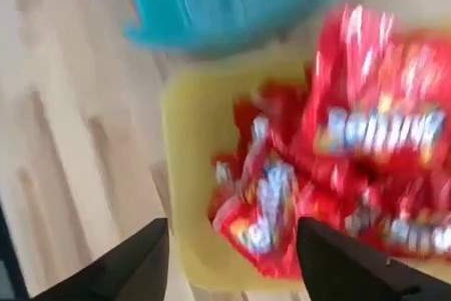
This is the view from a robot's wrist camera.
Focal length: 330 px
Q1. Horizontally in the photo, is the path from the red packets at (381, 166) to the bin at (180, 125) to the right or to the left?
A1. Left.

Q2. Would the gripper fingertips undershoot the bin at (180, 125) given a forward move of 33 cm? True or false?
A2. False.

Q3. With respect to the camera, is the bin at (180, 125) moved farther or closer when it's brought to the red packets at (381, 166)?
A3. Closer.

